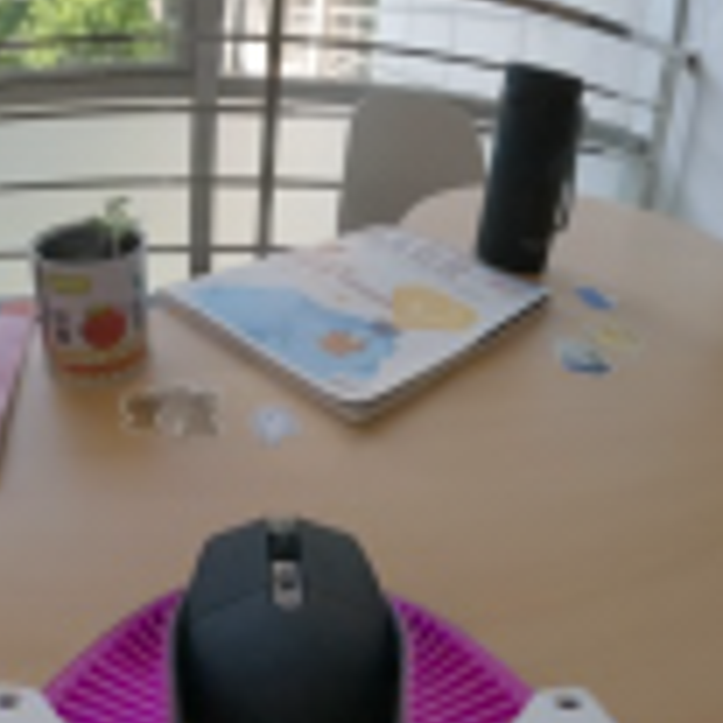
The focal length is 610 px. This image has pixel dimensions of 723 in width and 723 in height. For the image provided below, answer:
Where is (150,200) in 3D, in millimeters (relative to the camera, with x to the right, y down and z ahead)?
(-597, -473, 1660)

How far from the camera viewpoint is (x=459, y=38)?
1.58 m

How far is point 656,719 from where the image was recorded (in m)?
0.21

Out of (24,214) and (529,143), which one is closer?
(529,143)

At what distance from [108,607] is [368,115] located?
120.3cm

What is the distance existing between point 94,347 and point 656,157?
6.805ft

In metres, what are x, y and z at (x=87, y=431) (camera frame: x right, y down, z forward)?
(-0.153, 0.039, 0.321)

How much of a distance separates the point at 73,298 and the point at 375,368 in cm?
19.5

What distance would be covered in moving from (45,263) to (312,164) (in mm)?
1460

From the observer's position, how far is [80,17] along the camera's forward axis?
1.33 m

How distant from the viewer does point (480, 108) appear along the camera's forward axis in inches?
68.67

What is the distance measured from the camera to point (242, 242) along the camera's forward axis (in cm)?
177.8

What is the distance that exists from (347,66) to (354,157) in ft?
1.78

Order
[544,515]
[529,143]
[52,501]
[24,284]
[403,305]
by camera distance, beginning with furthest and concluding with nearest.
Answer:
[24,284] → [529,143] → [403,305] → [544,515] → [52,501]

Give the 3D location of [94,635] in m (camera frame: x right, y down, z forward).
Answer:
(-0.106, 0.112, 0.215)

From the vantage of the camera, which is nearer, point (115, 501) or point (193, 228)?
point (115, 501)

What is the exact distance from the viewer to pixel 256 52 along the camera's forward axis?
4.930 ft

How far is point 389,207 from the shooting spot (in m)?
1.30

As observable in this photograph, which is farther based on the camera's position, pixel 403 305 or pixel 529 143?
pixel 529 143

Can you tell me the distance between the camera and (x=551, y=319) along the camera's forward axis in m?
0.53

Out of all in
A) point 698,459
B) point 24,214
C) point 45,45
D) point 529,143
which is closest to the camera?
point 698,459

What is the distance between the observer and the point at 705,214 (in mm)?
1747

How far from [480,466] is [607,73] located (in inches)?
76.99
